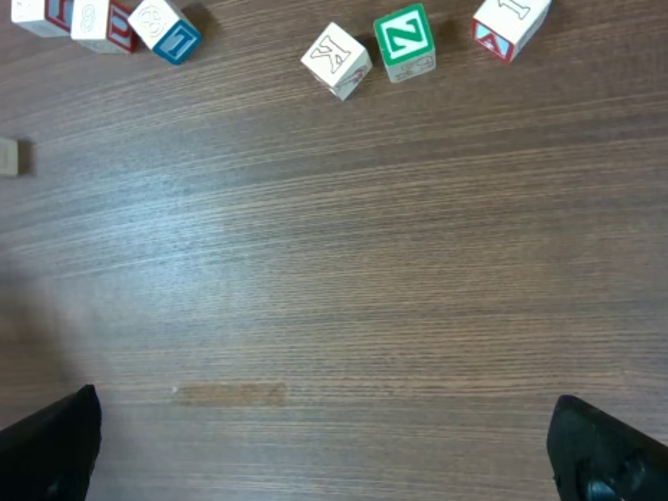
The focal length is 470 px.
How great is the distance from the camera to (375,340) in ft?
1.01

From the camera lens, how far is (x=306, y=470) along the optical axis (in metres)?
0.32

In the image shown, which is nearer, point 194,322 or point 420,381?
point 420,381

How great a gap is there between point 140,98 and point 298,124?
128mm

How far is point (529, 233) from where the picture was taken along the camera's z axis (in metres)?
0.28

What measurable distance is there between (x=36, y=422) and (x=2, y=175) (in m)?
0.38

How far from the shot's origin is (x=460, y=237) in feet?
0.96

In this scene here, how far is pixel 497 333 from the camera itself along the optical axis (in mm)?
289

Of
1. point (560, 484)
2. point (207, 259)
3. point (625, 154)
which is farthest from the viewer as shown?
point (207, 259)

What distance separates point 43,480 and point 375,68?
28.7cm

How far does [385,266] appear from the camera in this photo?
1.000ft

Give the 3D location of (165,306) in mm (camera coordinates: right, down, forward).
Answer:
(-125, 42, 343)

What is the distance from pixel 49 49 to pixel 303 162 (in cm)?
23.6

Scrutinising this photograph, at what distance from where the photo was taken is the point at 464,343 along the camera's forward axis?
11.58 inches

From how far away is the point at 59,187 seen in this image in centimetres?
36.3

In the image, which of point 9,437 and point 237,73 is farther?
point 237,73

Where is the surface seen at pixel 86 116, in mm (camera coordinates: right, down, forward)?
(-193, -104, 357)

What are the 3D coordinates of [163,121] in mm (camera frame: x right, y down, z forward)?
(-127, -96, 341)

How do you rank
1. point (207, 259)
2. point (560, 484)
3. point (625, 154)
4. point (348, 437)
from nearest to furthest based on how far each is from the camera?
point (560, 484), point (625, 154), point (348, 437), point (207, 259)

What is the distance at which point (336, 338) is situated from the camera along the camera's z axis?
1.027 ft

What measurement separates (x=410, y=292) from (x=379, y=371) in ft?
0.18

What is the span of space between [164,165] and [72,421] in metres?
0.28

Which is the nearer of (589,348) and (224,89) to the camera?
(589,348)
